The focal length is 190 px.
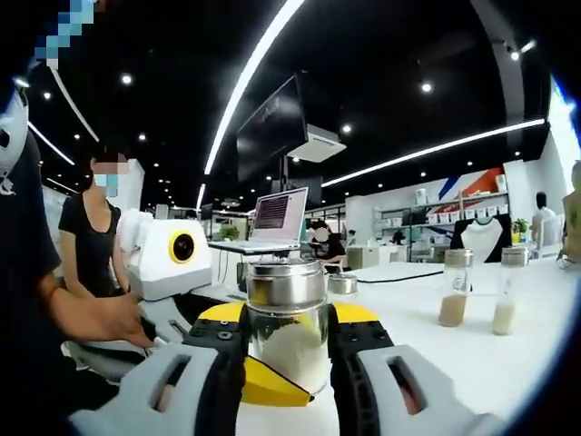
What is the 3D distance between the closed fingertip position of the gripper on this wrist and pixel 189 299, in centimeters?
9.8

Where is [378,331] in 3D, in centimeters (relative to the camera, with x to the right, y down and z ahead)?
(4.0, 5.0, 6.8)

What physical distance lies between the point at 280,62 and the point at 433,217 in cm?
483.0

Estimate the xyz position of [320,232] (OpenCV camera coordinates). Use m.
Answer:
(0.434, 0.202, 2.563)

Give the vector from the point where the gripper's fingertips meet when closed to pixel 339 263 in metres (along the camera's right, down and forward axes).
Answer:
(0.653, 0.539, 2.255)

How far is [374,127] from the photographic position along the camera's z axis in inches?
122.18

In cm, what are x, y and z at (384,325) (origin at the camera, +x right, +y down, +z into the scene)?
(15.5, 17.4, 24.7)

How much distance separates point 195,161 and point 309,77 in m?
3.615

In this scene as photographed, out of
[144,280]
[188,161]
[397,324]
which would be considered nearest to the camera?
[144,280]

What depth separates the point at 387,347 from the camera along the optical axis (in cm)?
5.4

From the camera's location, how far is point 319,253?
8.294ft

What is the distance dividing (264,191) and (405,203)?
13.414 feet

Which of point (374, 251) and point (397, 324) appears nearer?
point (397, 324)

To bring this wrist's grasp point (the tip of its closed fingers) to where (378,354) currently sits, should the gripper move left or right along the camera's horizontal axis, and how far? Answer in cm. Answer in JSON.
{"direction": "right", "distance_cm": 2.0}

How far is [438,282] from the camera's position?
43.9cm

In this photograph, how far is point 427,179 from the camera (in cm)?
426.5

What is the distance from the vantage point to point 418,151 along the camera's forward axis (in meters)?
3.017

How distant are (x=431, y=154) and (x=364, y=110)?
2.411 m

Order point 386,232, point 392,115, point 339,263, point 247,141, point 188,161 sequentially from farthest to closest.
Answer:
point 386,232, point 188,161, point 392,115, point 339,263, point 247,141

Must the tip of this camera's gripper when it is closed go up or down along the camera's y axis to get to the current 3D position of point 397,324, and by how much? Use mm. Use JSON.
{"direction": "down", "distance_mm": 119}

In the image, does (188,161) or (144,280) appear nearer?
(144,280)

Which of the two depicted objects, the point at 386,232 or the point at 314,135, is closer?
the point at 314,135

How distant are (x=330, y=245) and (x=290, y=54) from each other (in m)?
2.538

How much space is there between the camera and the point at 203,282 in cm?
15.6

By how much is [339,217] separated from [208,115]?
14.506 feet

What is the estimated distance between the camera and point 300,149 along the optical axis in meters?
3.339

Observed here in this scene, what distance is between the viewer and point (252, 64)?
1.422 m
